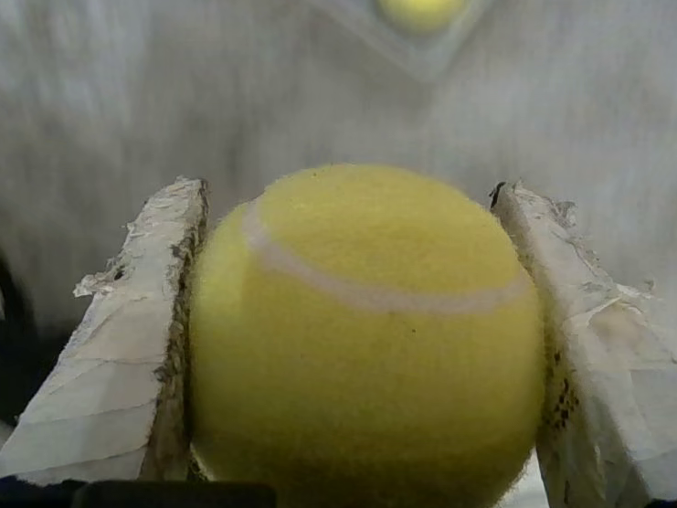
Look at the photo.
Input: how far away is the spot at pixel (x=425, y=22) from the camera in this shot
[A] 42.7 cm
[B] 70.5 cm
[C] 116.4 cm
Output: A
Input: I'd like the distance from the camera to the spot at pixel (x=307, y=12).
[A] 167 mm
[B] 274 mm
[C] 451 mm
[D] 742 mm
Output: C
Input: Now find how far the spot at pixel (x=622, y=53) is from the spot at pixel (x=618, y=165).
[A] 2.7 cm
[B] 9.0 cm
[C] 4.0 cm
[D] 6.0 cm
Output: B
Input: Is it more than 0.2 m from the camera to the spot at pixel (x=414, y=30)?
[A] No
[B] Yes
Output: B
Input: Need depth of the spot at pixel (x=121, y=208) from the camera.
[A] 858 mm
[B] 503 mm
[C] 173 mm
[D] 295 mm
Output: B
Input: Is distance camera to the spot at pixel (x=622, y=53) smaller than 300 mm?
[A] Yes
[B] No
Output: B
